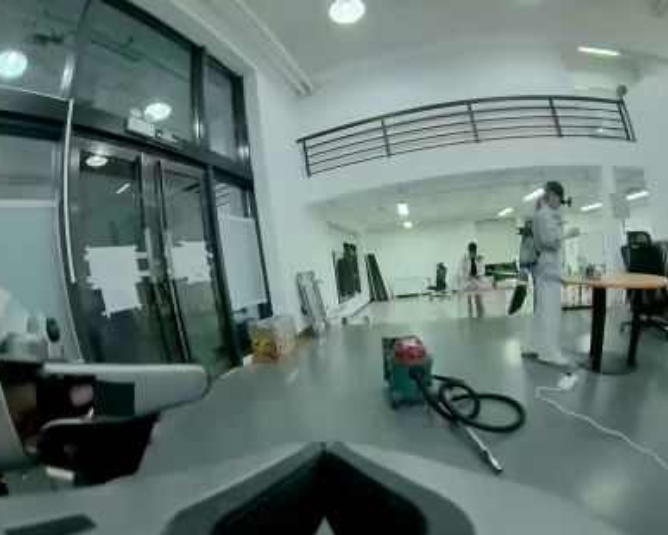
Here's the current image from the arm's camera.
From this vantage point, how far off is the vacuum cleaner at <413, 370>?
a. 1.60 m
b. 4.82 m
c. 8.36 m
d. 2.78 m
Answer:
a
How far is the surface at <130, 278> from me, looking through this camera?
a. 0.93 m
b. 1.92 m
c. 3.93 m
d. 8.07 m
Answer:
b
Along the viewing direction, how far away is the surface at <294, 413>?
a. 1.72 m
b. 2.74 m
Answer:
a
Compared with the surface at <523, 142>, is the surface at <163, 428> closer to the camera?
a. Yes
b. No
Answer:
a
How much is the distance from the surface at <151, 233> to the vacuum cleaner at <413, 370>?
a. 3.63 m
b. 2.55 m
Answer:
b
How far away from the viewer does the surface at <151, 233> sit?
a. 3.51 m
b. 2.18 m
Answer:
b
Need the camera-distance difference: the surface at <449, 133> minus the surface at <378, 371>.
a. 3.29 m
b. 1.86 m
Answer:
b
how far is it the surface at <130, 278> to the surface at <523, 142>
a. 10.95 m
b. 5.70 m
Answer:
b
